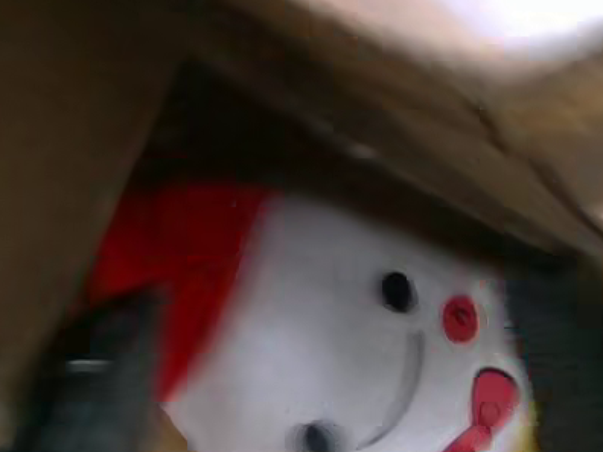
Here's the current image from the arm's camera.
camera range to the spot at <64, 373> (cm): 6.8
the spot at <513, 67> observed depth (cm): 6.4
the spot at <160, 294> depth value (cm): 8.6
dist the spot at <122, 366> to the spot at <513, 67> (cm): 5.6
